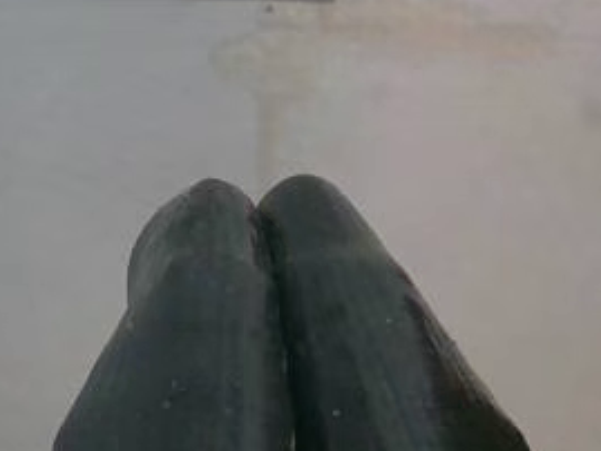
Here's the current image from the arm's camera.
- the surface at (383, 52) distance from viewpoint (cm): 50
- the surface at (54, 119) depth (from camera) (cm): 49
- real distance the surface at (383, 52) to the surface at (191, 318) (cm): 44
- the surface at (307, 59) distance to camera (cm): 49
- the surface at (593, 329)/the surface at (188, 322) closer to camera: surface at (188, 322)
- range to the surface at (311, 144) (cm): 52
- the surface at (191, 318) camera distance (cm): 7
